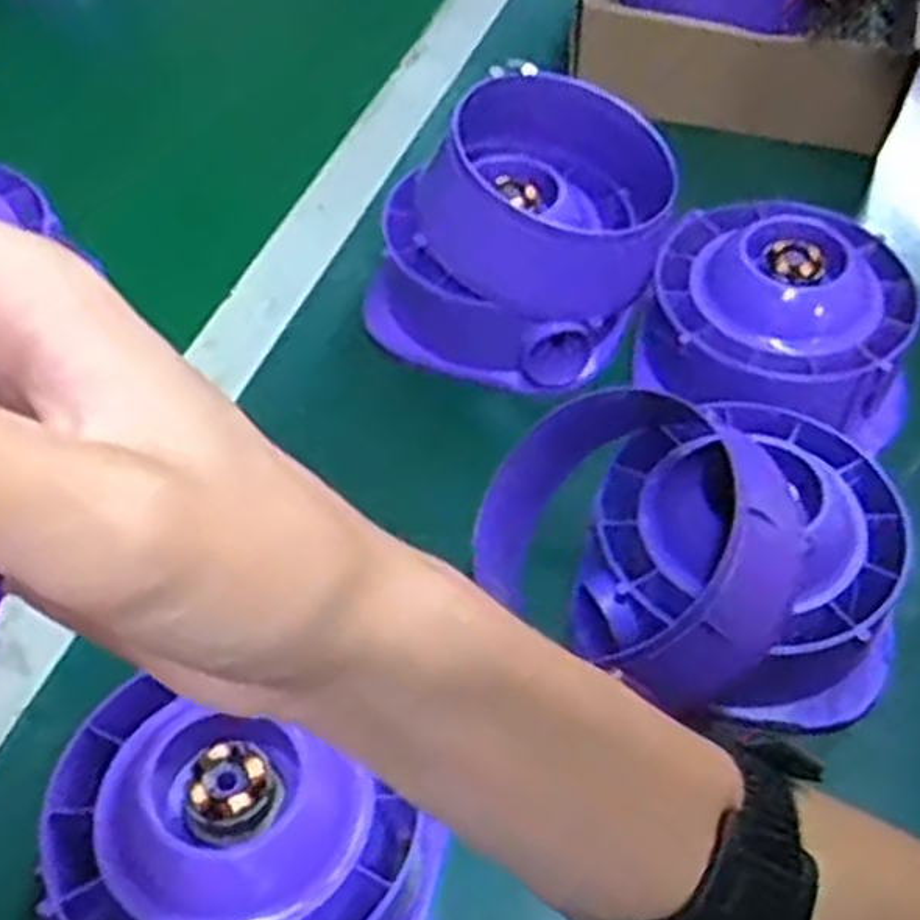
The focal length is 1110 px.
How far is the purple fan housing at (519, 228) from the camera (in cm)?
57.5
